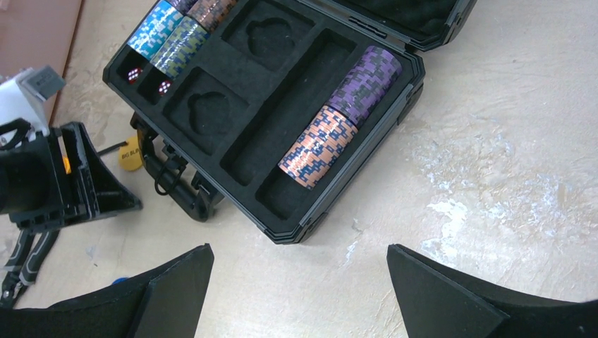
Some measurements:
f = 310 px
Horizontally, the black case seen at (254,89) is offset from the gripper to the left.
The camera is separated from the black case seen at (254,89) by 31.0 cm.
